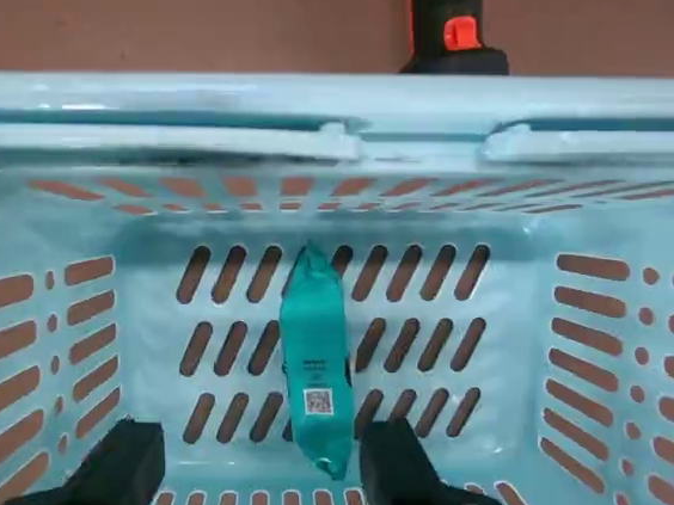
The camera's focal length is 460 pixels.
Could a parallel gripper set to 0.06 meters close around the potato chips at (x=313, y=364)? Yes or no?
Yes
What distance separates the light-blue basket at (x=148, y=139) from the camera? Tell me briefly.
Looks like 0.106 meters.
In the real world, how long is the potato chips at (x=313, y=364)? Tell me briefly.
That's around 0.130 meters.
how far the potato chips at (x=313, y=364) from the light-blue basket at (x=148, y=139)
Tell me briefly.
Around 0.169 meters, point to point.
